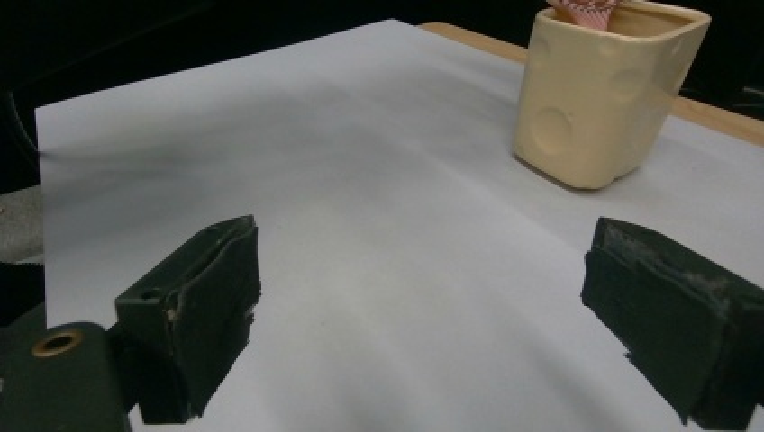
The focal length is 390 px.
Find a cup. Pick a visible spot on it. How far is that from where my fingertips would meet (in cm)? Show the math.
Where the fingertips would meet: at (412, 238), depth ≈ 11.2 cm
Cup: at (602, 76), depth ≈ 22.7 cm
Forward = object depth − fingertip depth = 22.7 − 11.2 = 11.5 cm
Right of the fingertips ≈ 12.0 cm
Down from the fingertips ≈ -8.8 cm
Total distance = √(forward² + right² + down²) = √(11.5² + 12.0² + (-8.8)²) = 18.8 cm
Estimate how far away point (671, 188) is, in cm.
28.4
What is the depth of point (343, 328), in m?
0.21
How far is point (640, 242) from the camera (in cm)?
7.7
